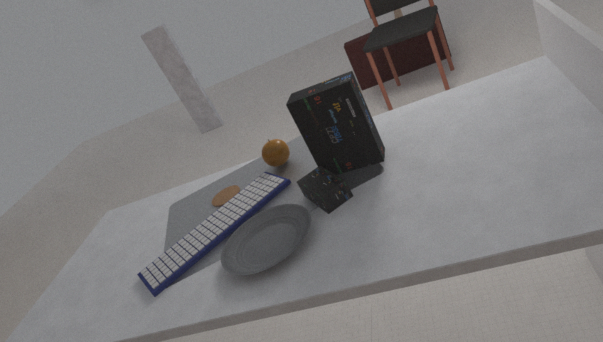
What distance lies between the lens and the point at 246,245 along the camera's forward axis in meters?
1.045

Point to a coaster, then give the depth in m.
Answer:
(225, 195), 1.310 m

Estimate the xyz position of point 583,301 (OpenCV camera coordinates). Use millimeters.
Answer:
(851, 392, 1374)

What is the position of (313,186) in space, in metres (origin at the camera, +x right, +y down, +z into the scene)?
(0.027, 0.035, 1.044)

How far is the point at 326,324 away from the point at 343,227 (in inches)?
36.56

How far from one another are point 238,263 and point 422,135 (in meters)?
0.532

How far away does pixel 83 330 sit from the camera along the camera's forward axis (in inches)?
41.93

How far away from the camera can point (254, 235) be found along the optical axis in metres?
1.064

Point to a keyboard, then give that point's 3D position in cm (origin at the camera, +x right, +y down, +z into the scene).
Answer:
[211,232], at (-22.5, 15.4, 114.0)

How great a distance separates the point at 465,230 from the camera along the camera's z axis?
0.786 meters

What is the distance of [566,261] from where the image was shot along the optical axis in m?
1.509

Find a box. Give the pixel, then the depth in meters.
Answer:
[325,189], 1.010 meters

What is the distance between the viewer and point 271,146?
1.281 meters

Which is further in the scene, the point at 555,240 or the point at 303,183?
the point at 303,183

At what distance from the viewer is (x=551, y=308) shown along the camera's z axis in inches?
55.04

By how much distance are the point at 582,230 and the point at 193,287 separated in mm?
759

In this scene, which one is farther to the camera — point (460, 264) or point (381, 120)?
point (381, 120)

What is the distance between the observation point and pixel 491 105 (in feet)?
3.555

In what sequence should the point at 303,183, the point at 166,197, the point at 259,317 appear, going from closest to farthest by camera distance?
the point at 259,317 → the point at 303,183 → the point at 166,197

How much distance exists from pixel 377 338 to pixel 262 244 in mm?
793

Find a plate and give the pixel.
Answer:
(265, 239)
